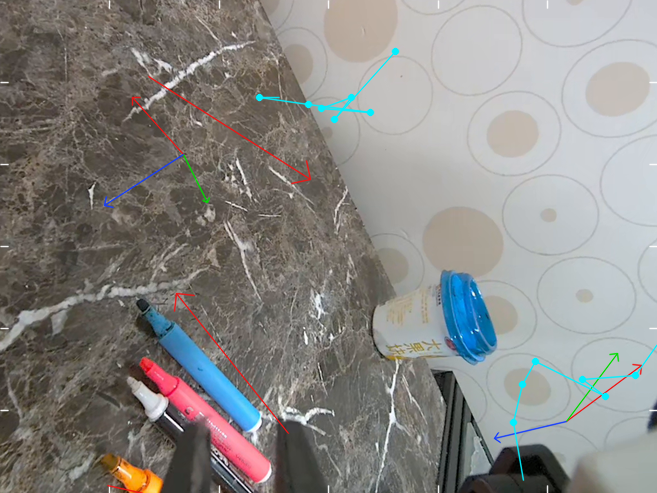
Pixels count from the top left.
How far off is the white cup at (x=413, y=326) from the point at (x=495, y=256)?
225 mm.

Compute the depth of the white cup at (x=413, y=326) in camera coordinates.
520 mm.

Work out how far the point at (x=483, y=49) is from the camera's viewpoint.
590 mm.

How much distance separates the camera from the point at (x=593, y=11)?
547 mm.

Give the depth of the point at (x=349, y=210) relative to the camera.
607 mm.

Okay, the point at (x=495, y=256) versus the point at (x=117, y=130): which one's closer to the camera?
The point at (x=117, y=130).

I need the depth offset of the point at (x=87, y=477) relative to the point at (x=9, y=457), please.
30 mm.

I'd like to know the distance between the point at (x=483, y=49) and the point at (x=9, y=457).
625 mm.

